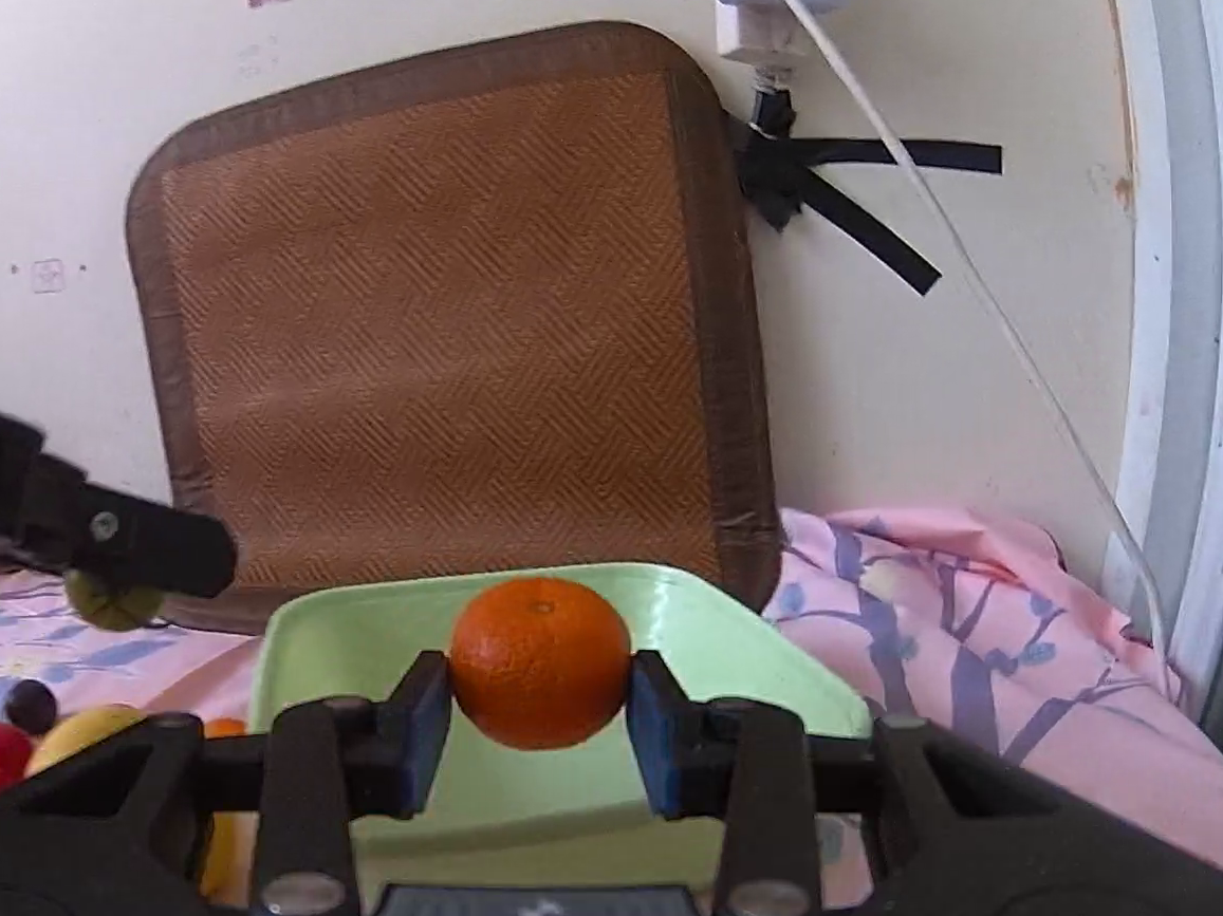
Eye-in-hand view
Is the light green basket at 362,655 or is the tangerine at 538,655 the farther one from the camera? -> The light green basket.
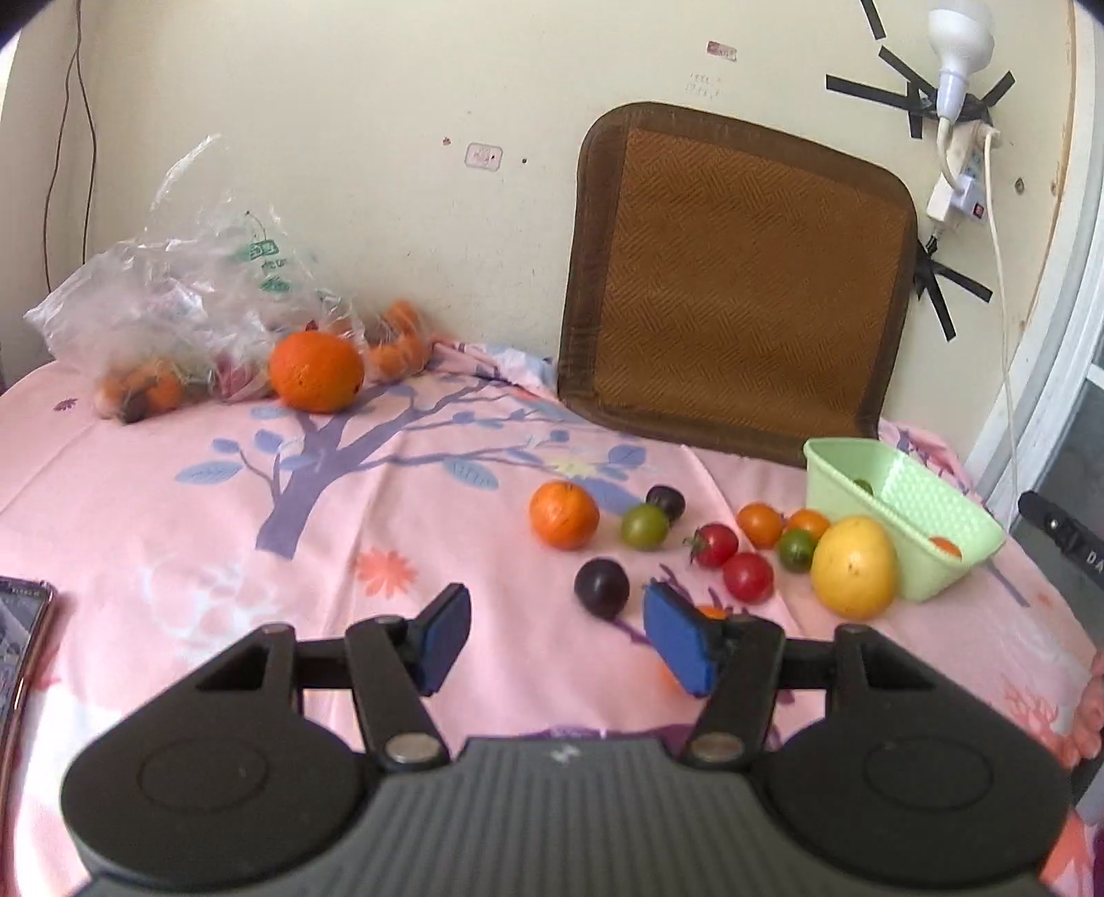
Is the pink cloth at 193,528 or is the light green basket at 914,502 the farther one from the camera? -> The light green basket.
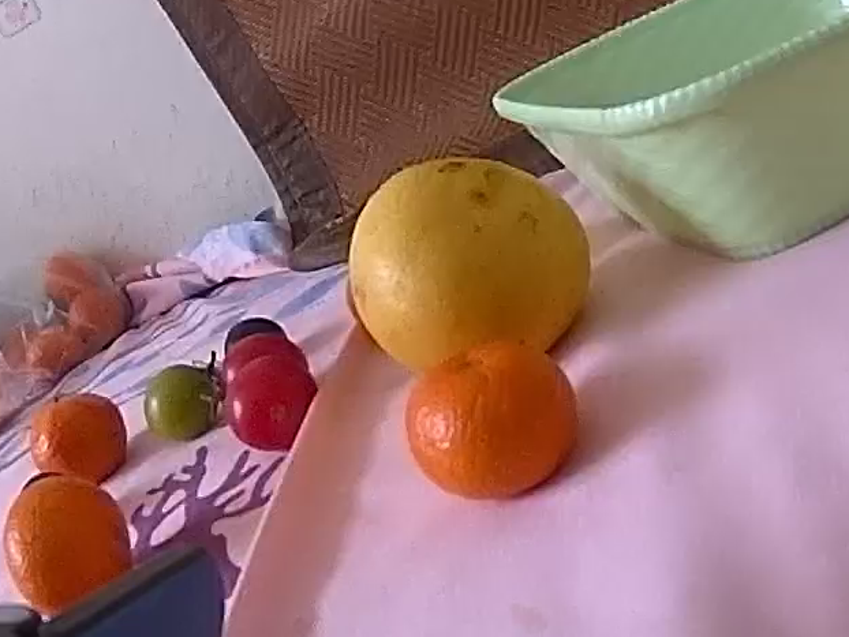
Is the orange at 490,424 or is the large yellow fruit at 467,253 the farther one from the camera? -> The large yellow fruit.
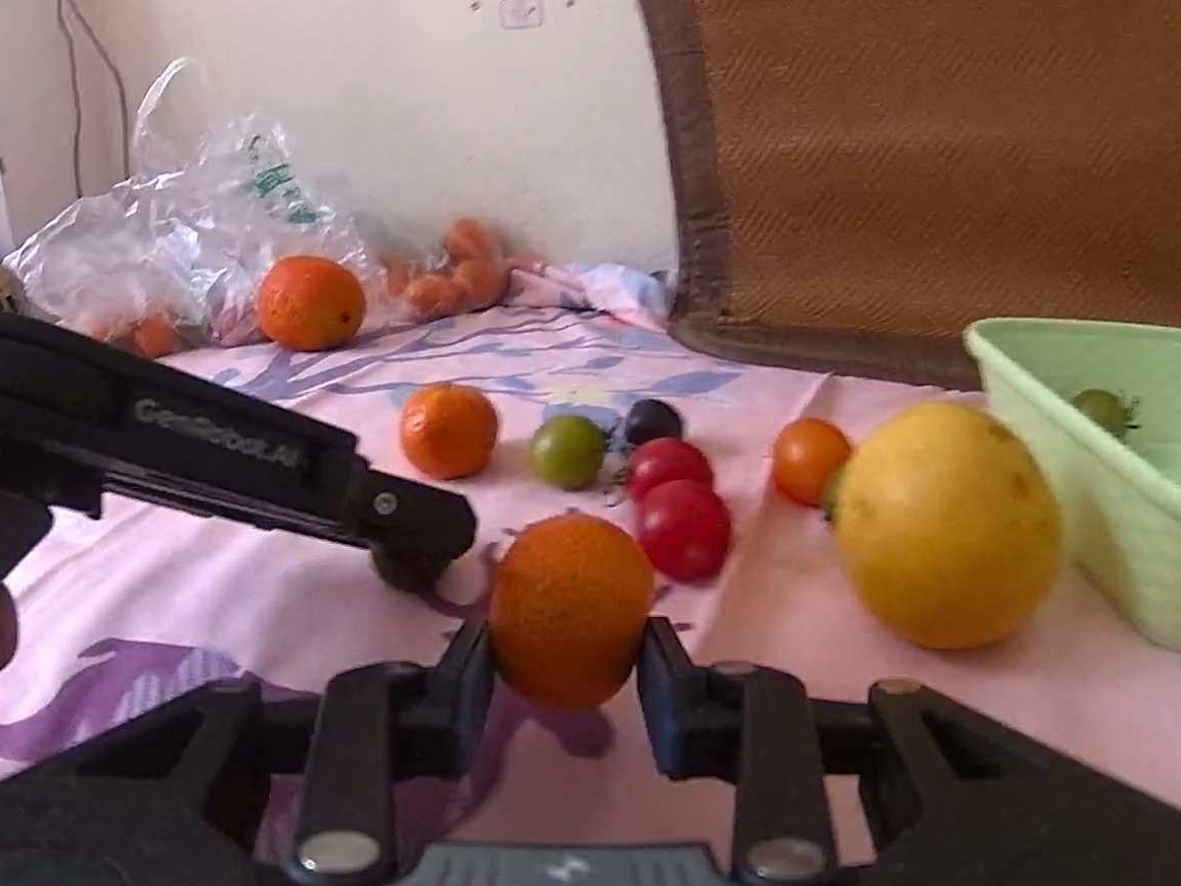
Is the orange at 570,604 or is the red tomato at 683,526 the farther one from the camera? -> The red tomato.
